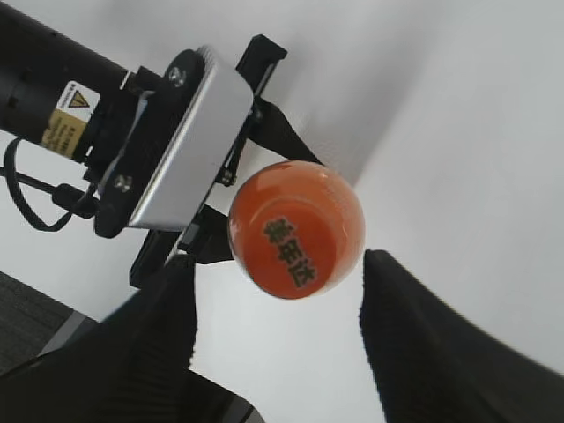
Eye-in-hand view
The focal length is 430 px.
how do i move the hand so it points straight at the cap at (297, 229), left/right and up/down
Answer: 0.2 inches right, then 0.5 inches up
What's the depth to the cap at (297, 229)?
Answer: Around 4.9 inches
